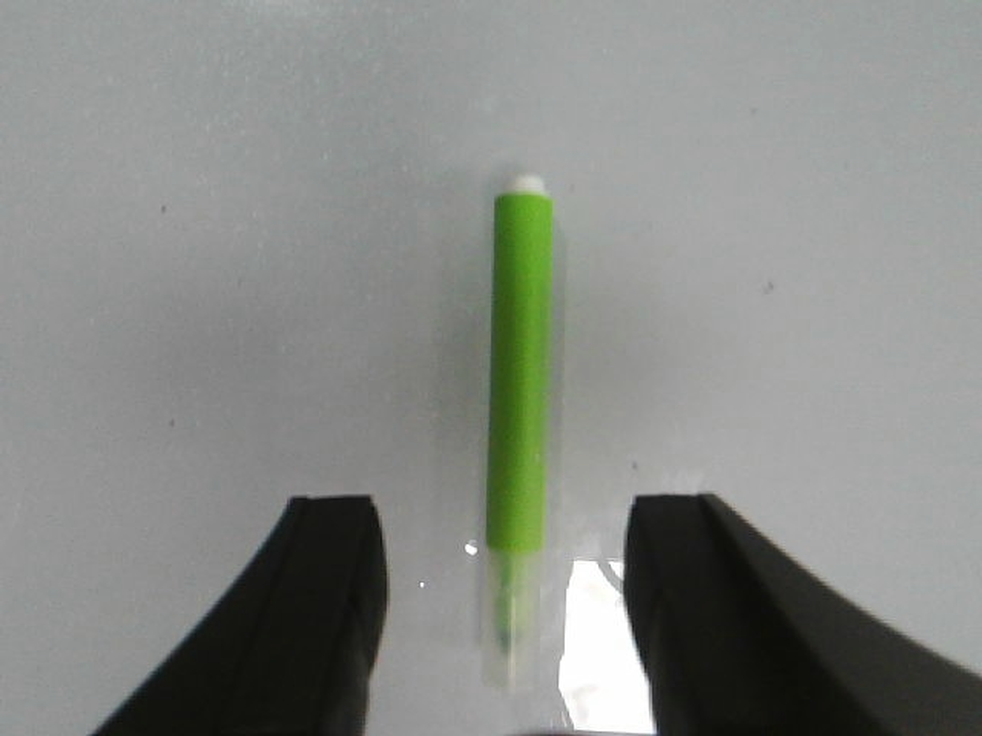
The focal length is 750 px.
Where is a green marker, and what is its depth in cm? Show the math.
Pixel: (523, 210)
Edge pixels: (511, 684), (525, 175)
Size in the image = √((525 − 511)² + (684 − 175)²) = 509 px
Real size ≈ 14.7 cm
Depth = focal length × real size ÷ size in the image = 750 × 14.7 ÷ 509 = 21.7 cm
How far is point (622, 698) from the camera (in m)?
0.216
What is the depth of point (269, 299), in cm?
22.2
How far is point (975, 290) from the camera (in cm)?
21.7
